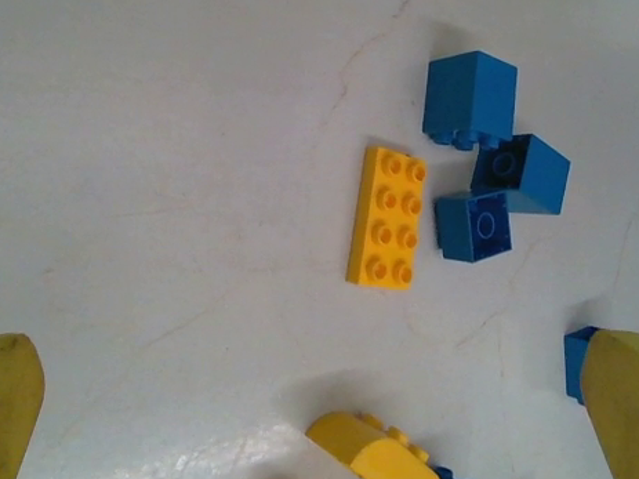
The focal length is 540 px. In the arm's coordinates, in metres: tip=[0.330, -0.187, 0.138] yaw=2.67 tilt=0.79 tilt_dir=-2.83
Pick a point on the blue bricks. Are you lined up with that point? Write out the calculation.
Blue bricks: at (469, 98)
Where the gripper would land, going straight down: (113, 281)
Error right in the picture ≈ 0.155 m
Error up in the picture ≈ 0.075 m
Picture right, in the arm's axes = (cos(yaw), sin(yaw)) = (cos(2.67), sin(2.67)) = (-0.891, 0.454)
Picture up, in the arm's axes = (-sin(yaw), cos(yaw)) = (-0.454, -0.891)
Move = error right × picture right + error up × picture up = 0.155 × (-0.891, 0.454) + 0.075 × (-0.454, -0.891) = (-0.172, 0.004) m
Target = tip + move = (0.330, -0.187) + (-0.172, 0.004) = (0.158, -0.183) m
Length of the move = √((-0.172)² + 0.004²) = 0.172 m
Lined up (within 0.02 m)? 0.172 ≥ 0.02, so no
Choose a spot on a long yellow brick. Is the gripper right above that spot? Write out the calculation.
Long yellow brick: at (388, 216)
Where the gripper would land, going straight down: (113, 281)
Error right in the picture ≈ 0.121 m
Error up in the picture ≈ 0.020 m
Picture right, in the arm's axes = (cos(yaw), sin(yaw)) = (cos(2.67), sin(2.67)) = (-0.891, 0.454)
Picture up, in the arm's axes = (-sin(yaw), cos(yaw)) = (-0.454, -0.891)
Move = error right × picture right + error up × picture up = 0.121 × (-0.891, 0.454) + 0.020 × (-0.454, -0.891) = (-0.117, 0.037) m
Target = tip + move = (0.330, -0.187) + (-0.117, 0.037) = (0.213, -0.150) m
Length of the move = √((-0.117)² + 0.037²) = 0.123 m
Lined up (within 0.02 m)? 0.123 ≥ 0.02, so no
